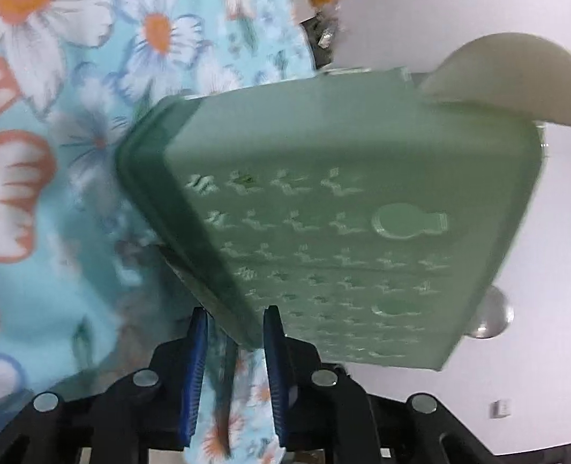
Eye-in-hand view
Q1. Could you estimate how far the spot at pixel (510, 162) is from the camera? Reply in plain English.
A1. In this image, the depth of the spot at pixel (510, 162) is roughly 70 millimeters.

Q2. Let me check the distance from the spot at pixel (459, 264) to the spot at pixel (510, 162). Reply in plain English.
A2. The estimated distance from the spot at pixel (510, 162) to the spot at pixel (459, 264) is 45 millimeters.

Q3. What's the range from the camera to the spot at pixel (459, 264)? Reply in plain English.
A3. The spot at pixel (459, 264) sits 104 millimeters from the camera.

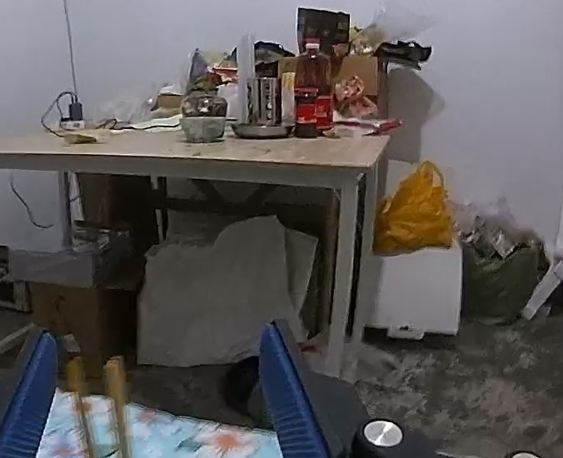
Q4. Could you estimate how far the spot at pixel (156, 71) is from the camera? Reply in plain English.
A4. In this image, the depth of the spot at pixel (156, 71) is roughly 2353 millimeters.

Q5. Let me check the distance from the spot at pixel (453, 320) to the spot at pixel (156, 71). Reply in plain English.
A5. The estimated distance from the spot at pixel (156, 71) to the spot at pixel (453, 320) is 1735 millimeters.

Q6. What's the range from the camera to the spot at pixel (306, 229)? Reply in plain English.
A6. The spot at pixel (306, 229) sits 1715 millimeters from the camera.

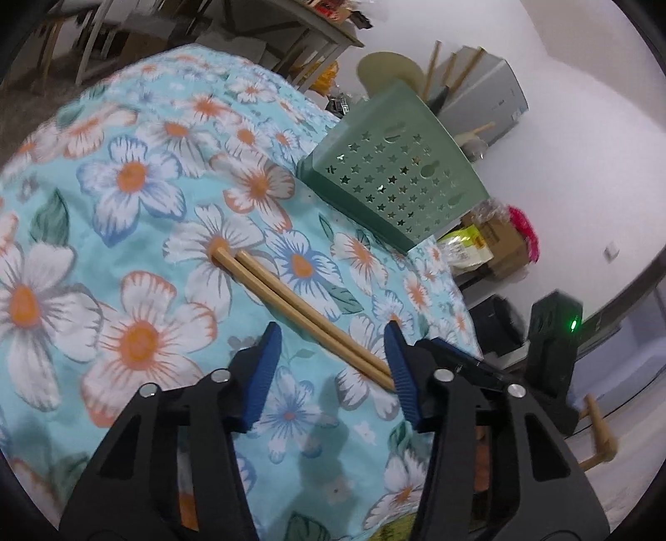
Q7. Could you estimate how far the spot at pixel (375, 136) is from the camera? Reply in plain English.
A7. In this image, the depth of the spot at pixel (375, 136) is roughly 209 millimeters.

Q8. Let me check the distance from the spot at pixel (303, 223) to the spot at pixel (263, 316). Reply in plain English.
A8. The estimated distance from the spot at pixel (263, 316) to the spot at pixel (303, 223) is 90 millimeters.

Q9. What's the range from the camera to the spot at pixel (478, 211)? Reply in plain English.
A9. The spot at pixel (478, 211) sits 1477 millimeters from the camera.

